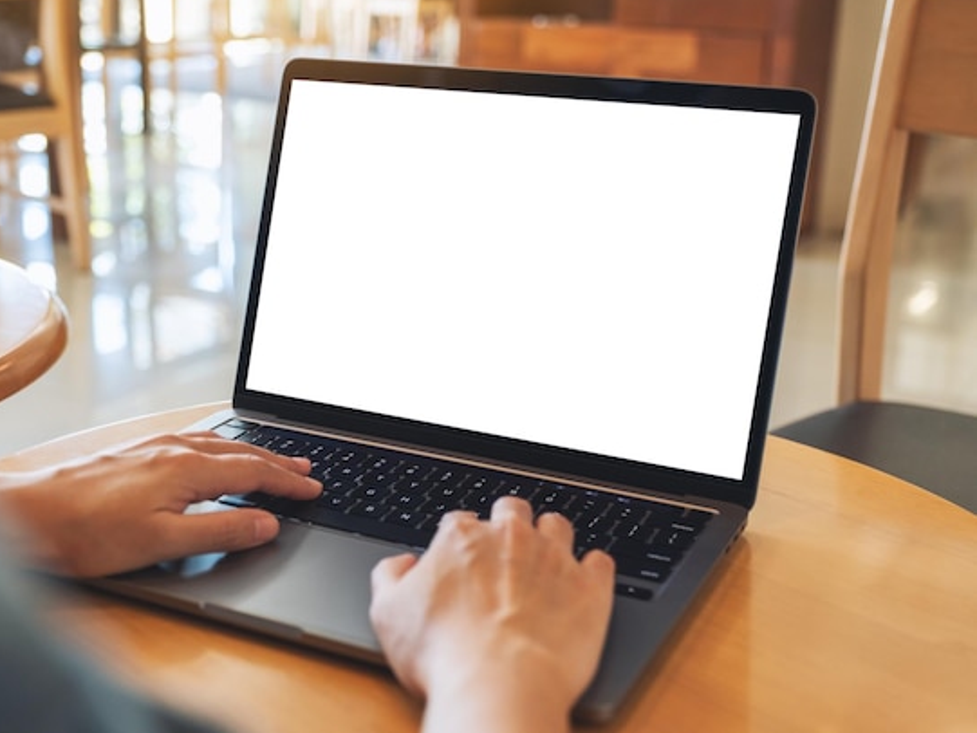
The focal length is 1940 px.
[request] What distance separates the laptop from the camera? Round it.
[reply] The depth is 41 in.
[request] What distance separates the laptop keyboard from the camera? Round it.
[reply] The depth is 39 in.
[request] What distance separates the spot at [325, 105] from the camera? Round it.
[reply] The depth is 43 in.
